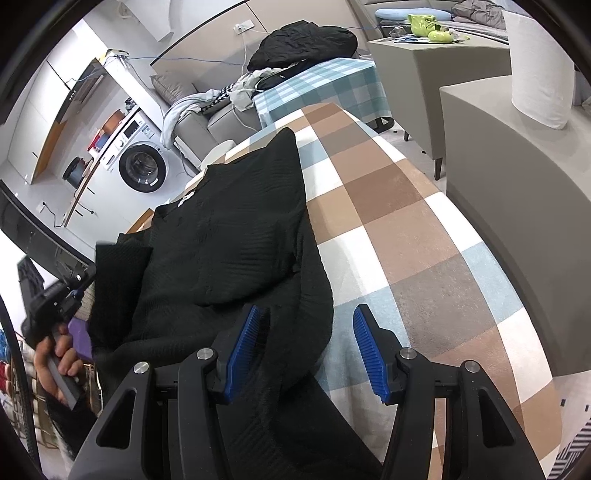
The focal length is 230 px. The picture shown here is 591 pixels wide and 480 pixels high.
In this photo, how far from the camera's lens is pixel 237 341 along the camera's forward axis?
88 millimetres

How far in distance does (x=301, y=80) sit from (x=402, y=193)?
1.183 m

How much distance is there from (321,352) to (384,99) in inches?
45.19

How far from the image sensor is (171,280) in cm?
29.6

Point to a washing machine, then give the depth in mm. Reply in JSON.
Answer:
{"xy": [142, 166], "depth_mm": 1556}

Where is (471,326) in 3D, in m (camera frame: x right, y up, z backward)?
(0.122, -0.052, -0.126)

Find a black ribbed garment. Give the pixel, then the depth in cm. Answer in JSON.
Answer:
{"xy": [236, 236], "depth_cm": 26.0}

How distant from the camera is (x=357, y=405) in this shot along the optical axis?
5.30 inches

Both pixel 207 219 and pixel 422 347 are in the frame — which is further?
pixel 207 219

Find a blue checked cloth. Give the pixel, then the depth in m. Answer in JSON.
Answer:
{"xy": [325, 85], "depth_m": 0.793}

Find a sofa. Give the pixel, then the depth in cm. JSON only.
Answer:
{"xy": [207, 118], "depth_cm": 140.3}

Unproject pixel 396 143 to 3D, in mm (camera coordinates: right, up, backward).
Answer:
(440, 533, -926)

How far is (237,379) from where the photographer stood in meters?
0.074

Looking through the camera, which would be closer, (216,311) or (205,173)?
(216,311)

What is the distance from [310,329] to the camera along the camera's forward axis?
164 millimetres

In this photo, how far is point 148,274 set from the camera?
13.48 inches

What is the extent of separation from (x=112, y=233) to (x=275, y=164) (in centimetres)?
282.5

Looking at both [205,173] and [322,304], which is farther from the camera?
[205,173]

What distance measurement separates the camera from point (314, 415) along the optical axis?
0.428ft

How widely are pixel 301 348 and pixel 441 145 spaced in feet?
2.429

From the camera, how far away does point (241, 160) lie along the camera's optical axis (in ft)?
1.302
